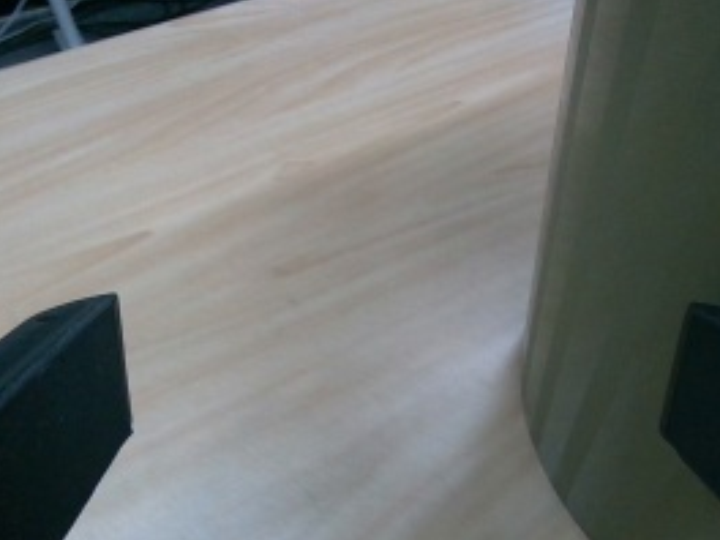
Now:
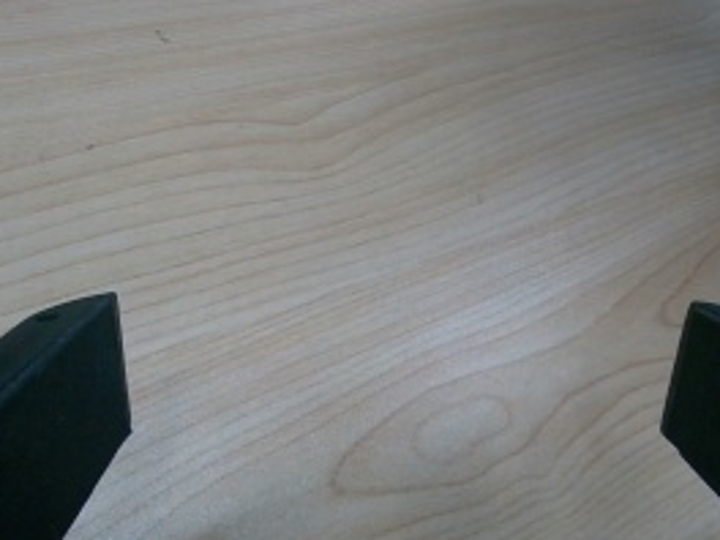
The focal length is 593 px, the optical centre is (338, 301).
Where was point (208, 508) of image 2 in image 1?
out of view
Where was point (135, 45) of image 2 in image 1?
hidden
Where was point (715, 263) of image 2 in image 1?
out of view
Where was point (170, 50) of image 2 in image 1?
hidden
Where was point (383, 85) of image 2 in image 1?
[334, 510]
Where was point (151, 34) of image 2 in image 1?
hidden
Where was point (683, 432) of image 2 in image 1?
on the gripper
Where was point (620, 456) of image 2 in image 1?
out of view
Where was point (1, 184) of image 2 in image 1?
out of view
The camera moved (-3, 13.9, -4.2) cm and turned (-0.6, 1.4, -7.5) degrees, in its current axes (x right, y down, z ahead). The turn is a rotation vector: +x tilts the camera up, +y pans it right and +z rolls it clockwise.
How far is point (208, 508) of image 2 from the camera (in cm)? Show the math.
In image 1: out of view, so can't triangulate
Depth by eye ≈ 11.6 cm
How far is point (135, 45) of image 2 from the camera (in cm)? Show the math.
In image 1: hidden, so can't triangulate
Depth by eye ≈ 22.7 cm
